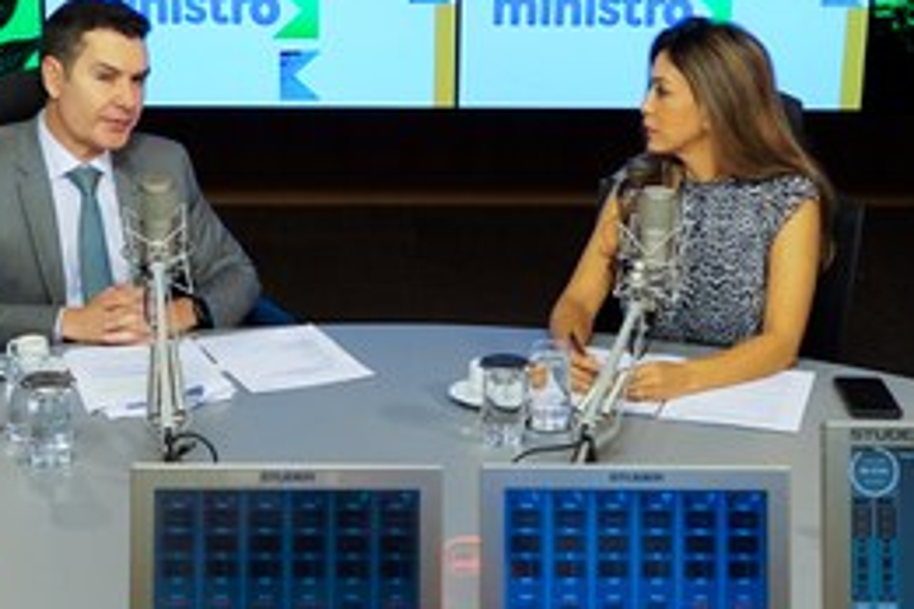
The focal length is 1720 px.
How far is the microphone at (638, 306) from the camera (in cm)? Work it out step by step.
Edges: (663, 160), (593, 459)
True size across the line of sight ≈ 42.0 cm
Size in pixels = sqrt((663 - 593)^2 + (459 - 160)^2) = 307 px
Distance from the camera = focal length * true size / size in pixels = 1720 * 42.0 / 307 = 235.3 cm
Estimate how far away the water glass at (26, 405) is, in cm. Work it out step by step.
Edges: (24, 334), (38, 459)
True size across the line of sight ≈ 19.0 cm
Size in pixels = sqrt((38 - 24)^2 + (459 - 334)^2) = 126 px
Distance from the camera = focal length * true size / size in pixels = 1720 * 19.0 / 126 = 259.4 cm
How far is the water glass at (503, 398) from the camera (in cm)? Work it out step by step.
Edges: (505, 352), (505, 456)
True size across the line of sight ≈ 15.6 cm
Size in pixels = 456 - 352 = 104 px
Distance from the camera = focal length * true size / size in pixels = 1720 * 15.6 / 104 = 258.0 cm
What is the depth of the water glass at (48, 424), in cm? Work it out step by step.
Edges: (44, 368), (44, 467)
True size across the line of sight ≈ 14.5 cm
Size in pixels = 467 - 368 = 99 px
Distance from the camera = focal length * true size / size in pixels = 1720 * 14.5 / 99 = 251.9 cm
